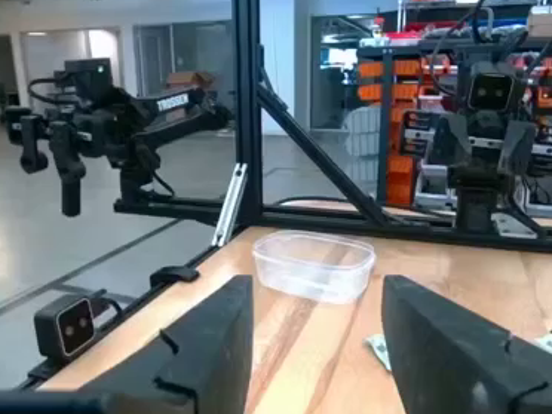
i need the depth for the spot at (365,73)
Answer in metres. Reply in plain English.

Estimated at 2.66 m.

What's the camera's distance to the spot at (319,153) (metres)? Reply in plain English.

I'd say 0.76 m.

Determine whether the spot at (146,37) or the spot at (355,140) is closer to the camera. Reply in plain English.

The closer one is the spot at (355,140).

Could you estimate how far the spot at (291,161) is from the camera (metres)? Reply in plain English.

Estimated at 4.30 m.

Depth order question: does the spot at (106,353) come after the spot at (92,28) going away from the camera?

No

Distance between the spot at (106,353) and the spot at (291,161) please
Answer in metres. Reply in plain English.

About 3.91 m.

